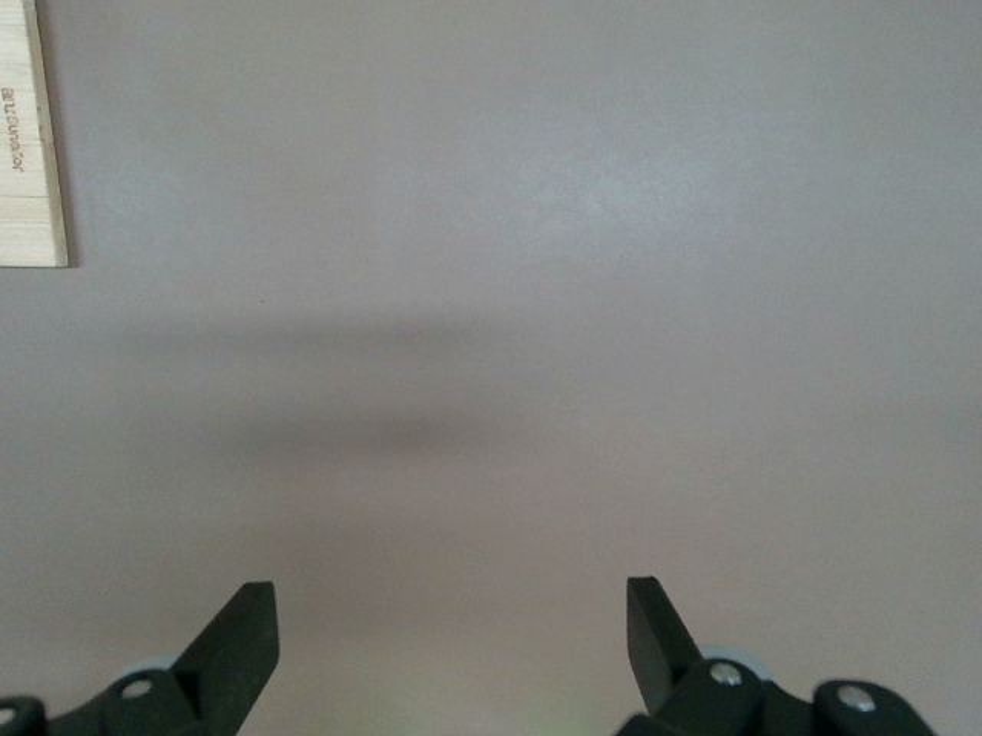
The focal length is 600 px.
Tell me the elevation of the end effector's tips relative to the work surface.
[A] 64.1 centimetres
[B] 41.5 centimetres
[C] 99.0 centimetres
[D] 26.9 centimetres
B
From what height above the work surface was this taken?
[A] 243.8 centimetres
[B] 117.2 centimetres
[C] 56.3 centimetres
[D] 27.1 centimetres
C
